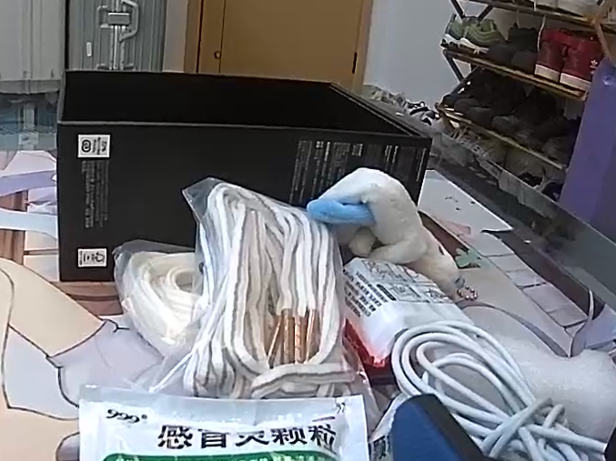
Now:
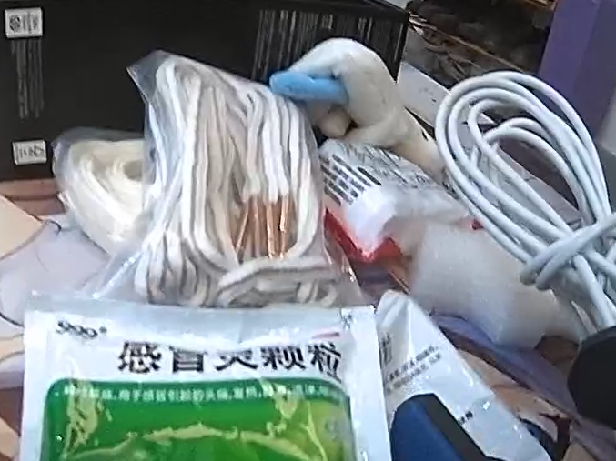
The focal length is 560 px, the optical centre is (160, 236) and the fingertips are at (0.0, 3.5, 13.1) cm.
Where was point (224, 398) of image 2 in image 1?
out of view
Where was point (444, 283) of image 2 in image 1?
[444, 385]
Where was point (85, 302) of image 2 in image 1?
[131, 394]
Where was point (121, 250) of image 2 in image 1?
[173, 352]
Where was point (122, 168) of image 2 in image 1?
[174, 278]
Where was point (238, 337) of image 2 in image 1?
[253, 421]
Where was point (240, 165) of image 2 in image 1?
[276, 283]
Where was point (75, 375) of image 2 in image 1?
[124, 450]
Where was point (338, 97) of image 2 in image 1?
[365, 221]
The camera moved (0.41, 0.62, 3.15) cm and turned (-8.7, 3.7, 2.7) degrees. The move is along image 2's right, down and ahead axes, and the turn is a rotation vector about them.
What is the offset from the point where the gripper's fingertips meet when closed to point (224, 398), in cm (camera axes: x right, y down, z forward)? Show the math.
Match in image 1: out of view, so can't triangulate
Depth by eye ≈ 10.9 cm
Right of the camera ≈ 1.3 cm
Down from the camera ≈ 3.3 cm
From the fingertips = (right, down, depth) - fingertips = (1.3, 3.3, 10.9) - (0.0, 3.5, 13.1) = (1.3, -0.2, -2.2) cm
Between the fingers? yes
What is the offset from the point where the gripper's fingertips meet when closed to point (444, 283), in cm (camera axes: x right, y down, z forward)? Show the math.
Match in image 1: (444, 385)
Lens distortion: too large to triangulate
Depth by eye ≈ 15.9 cm
Right of the camera ≈ 8.9 cm
Down from the camera ≈ 1.5 cm
From the fingertips = (right, down, depth) - fingertips = (8.9, 1.5, 15.9) - (0.0, 3.5, 13.1) = (8.9, -2.0, 2.8) cm
Between the fingers? no
